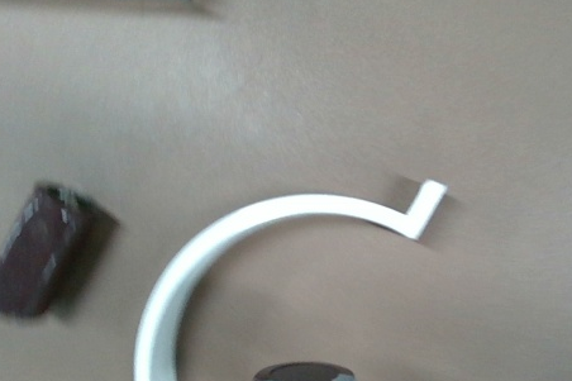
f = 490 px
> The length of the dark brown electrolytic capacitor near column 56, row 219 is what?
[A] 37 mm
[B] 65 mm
[B]
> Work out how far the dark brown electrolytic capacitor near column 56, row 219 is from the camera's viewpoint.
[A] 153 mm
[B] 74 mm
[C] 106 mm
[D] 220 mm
[D]
